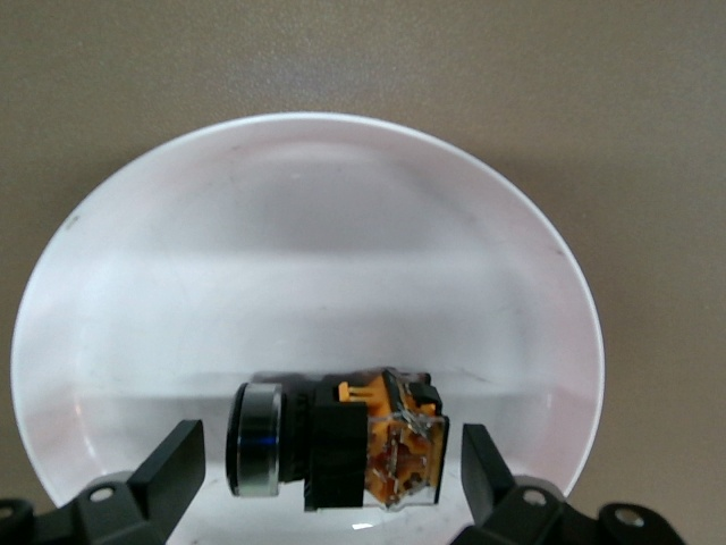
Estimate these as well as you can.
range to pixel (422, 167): 128 mm
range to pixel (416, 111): 133 mm
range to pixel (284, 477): 135 mm
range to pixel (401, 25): 126 mm
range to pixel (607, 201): 145 mm
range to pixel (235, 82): 128 mm
